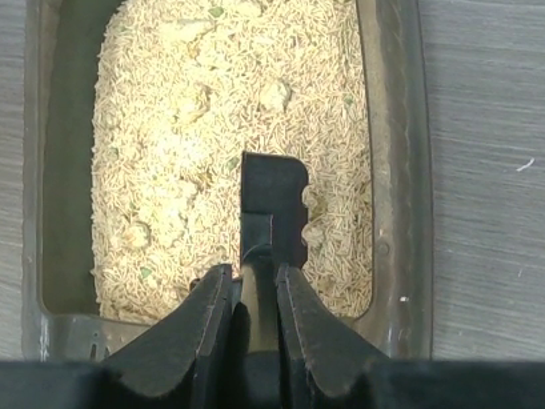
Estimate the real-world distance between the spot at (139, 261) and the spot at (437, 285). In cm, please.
20.9 cm
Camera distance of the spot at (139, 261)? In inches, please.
15.1 in
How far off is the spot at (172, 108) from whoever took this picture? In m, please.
0.385 m
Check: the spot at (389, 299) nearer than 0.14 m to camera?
no
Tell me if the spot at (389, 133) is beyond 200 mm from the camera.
yes
